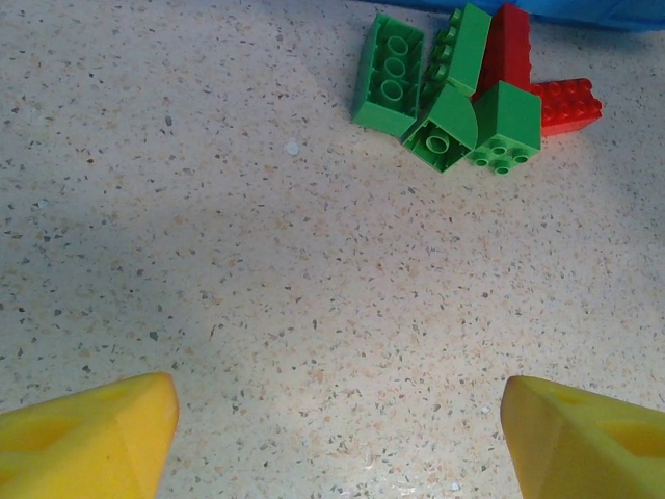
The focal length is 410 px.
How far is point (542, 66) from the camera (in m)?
0.304
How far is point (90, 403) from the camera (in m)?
0.075
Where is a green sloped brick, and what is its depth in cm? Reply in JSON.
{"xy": [444, 135], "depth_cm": 22.5}
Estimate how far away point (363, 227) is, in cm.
22.0
